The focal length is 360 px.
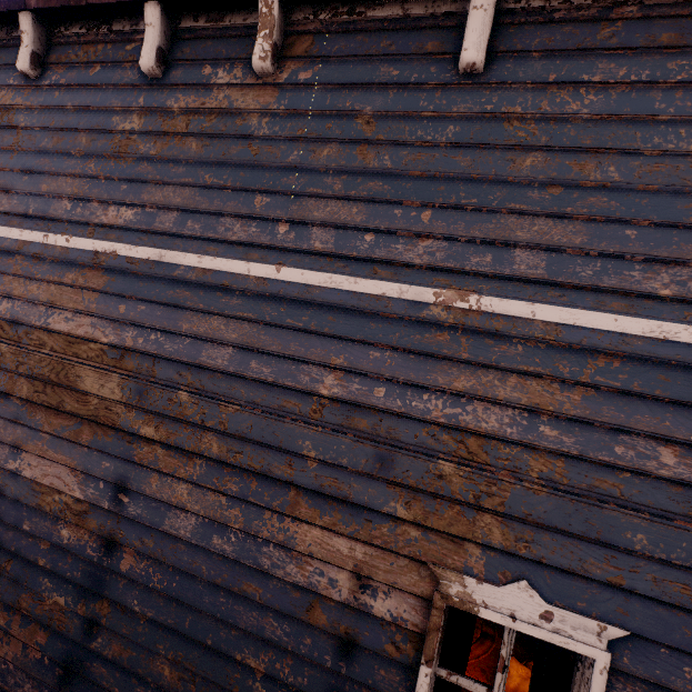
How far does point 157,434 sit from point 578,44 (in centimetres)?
398

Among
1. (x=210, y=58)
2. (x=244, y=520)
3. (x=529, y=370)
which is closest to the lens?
(x=529, y=370)

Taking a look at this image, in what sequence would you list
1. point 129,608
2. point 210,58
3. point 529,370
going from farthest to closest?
point 210,58, point 129,608, point 529,370

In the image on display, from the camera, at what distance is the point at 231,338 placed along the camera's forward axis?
271 cm

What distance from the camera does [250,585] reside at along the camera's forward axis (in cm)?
251

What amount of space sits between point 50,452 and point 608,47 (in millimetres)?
5073

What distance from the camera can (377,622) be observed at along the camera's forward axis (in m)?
2.28

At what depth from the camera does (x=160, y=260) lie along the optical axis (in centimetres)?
293

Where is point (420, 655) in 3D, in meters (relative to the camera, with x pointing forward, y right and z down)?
(2.19, 0.46, 1.92)

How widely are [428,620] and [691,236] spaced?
276 cm

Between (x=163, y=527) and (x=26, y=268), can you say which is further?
(x=26, y=268)

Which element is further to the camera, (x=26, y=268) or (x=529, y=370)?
(x=26, y=268)

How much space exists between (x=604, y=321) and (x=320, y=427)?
6.18 feet

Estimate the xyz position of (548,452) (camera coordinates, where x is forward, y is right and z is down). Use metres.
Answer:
(2.12, 1.21, 0.64)

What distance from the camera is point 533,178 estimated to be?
2.25 m

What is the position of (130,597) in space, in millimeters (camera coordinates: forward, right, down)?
(2748, -1665, 1941)

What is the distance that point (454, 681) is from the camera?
217cm

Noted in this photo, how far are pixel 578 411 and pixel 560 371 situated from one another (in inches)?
9.8

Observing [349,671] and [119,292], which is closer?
[349,671]

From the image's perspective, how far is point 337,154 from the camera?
262 centimetres

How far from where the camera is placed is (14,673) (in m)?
2.98

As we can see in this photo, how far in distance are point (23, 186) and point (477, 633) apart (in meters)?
7.70

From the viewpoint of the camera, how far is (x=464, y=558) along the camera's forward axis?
2.18 meters
